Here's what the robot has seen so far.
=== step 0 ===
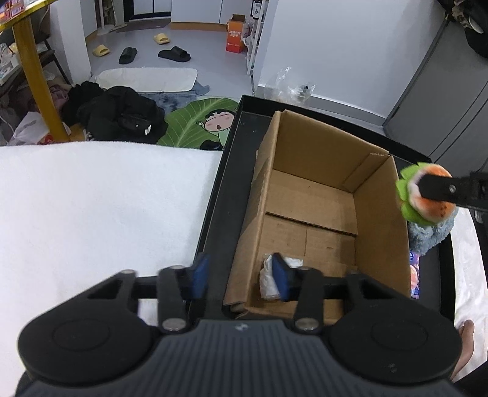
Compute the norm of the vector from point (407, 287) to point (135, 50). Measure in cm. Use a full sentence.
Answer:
The vector from point (407, 287) to point (135, 50) has a length of 184.9 centimeters.
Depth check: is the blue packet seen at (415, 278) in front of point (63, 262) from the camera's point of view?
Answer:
no
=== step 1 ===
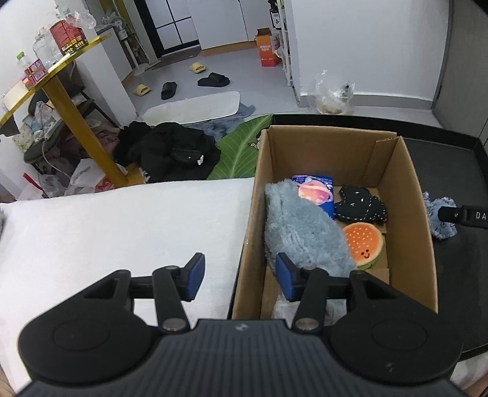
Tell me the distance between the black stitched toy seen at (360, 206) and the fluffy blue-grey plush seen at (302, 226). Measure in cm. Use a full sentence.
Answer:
The straight-line distance between the black stitched toy seen at (360, 206) and the fluffy blue-grey plush seen at (302, 226) is 11.3 centimeters.
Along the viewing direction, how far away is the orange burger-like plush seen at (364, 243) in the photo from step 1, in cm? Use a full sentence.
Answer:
From the lens, the orange burger-like plush seen at (364, 243) in the photo from step 1 is about 19.7 centimeters away.
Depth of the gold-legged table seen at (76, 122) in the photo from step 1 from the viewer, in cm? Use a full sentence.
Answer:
By my estimate, the gold-legged table seen at (76, 122) in the photo from step 1 is 65.1 centimeters from the camera.
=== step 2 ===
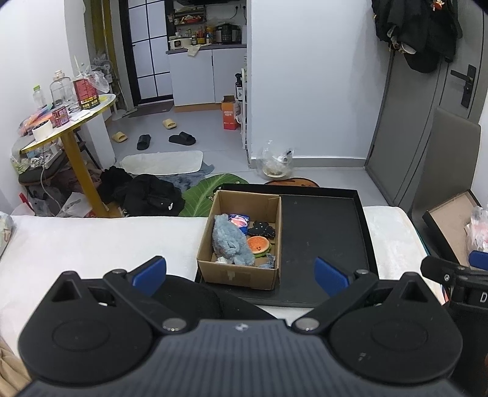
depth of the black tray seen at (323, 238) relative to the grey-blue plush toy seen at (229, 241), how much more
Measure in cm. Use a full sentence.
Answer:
Depth-wise, the black tray seen at (323, 238) exceeds the grey-blue plush toy seen at (229, 241) by 10.2 centimeters.
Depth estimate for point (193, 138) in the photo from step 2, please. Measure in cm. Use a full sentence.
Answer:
The picture puts point (193, 138) in the photo from step 2 at a depth of 176.8 centimeters.
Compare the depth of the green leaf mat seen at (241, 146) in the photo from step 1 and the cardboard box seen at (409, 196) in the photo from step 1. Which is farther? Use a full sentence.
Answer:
Out of the green leaf mat seen at (241, 146) in the photo from step 1 and the cardboard box seen at (409, 196) in the photo from step 1, the one further from the camera is the green leaf mat.
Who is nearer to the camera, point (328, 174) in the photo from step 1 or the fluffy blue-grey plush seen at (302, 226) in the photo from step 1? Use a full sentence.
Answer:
Between the fluffy blue-grey plush seen at (302, 226) in the photo from step 1 and point (328, 174) in the photo from step 1, the nearer to the camera turns out to be the fluffy blue-grey plush seen at (302, 226) in the photo from step 1.
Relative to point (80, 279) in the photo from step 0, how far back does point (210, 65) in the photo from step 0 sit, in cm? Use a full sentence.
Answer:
The difference in camera distance, point (210, 65) in the photo from step 0 minus point (80, 279) in the photo from step 0, is 105.2 centimeters.
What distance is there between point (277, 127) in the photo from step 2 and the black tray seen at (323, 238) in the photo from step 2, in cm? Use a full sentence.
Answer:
Going straight from point (277, 127) in the photo from step 2 to the black tray seen at (323, 238) in the photo from step 2 covers 97.5 centimeters.
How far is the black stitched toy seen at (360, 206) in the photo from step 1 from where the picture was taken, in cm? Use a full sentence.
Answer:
Measured from the camera, the black stitched toy seen at (360, 206) in the photo from step 1 is 22.7 centimeters away.
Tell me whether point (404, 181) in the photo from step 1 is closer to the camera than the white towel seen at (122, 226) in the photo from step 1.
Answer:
yes
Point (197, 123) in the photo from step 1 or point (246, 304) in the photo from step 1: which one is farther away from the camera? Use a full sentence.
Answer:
Of point (197, 123) in the photo from step 1 and point (246, 304) in the photo from step 1, the camera is farther from point (197, 123) in the photo from step 1.
